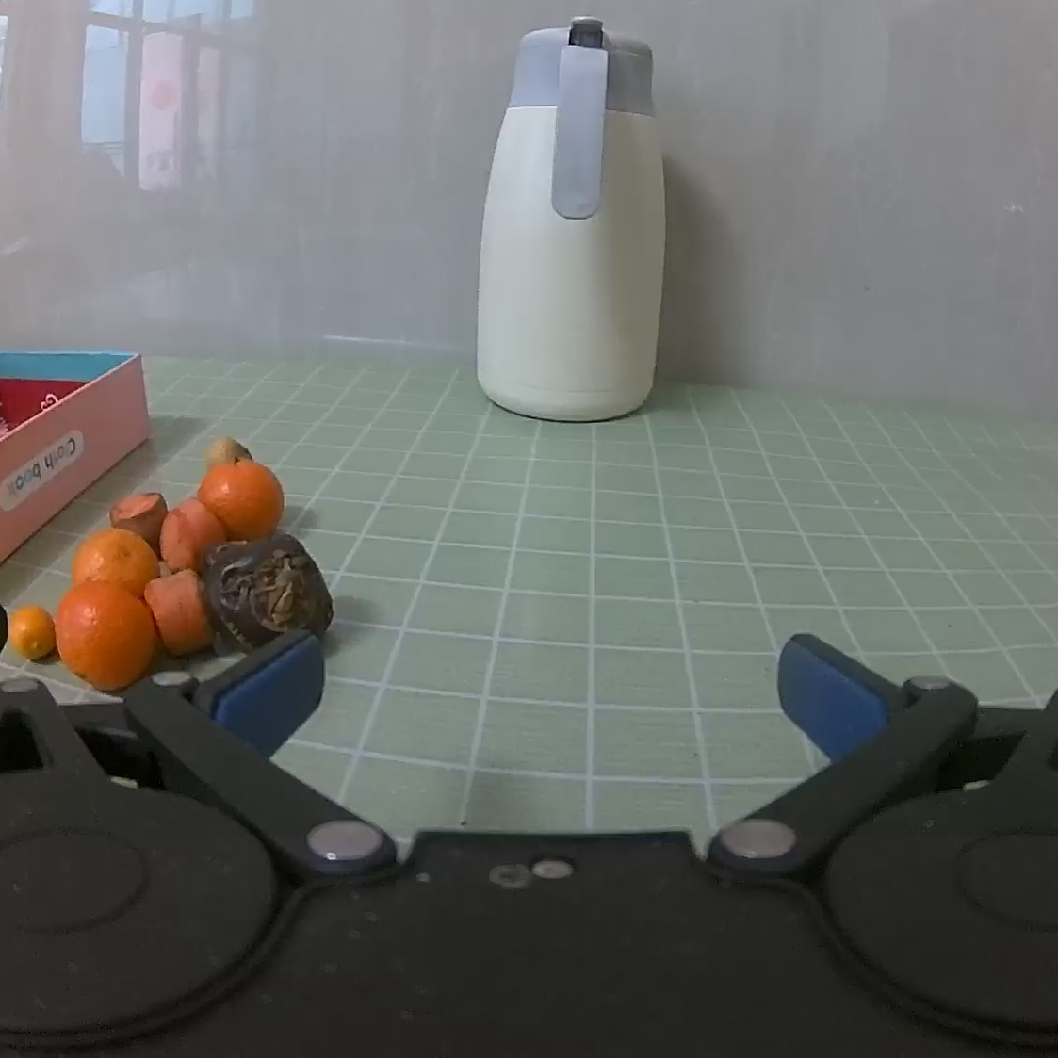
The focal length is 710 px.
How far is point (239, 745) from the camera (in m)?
0.07
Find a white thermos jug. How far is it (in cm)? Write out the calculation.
Location: (605, 285)
Edges: (484, 214), (664, 224)
Apparent size = sqrt((664 - 484)^2 + (224 - 214)^2) = 180 px
Actual size ≈ 12.4 cm
Depth = focal length * actual size / apparent size = 710 * 12.4 / 180 = 48.9 cm
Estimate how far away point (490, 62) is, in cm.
50.8
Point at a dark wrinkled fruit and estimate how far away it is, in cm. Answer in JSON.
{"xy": [265, 588], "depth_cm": 23.5}
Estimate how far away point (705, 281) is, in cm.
56.8
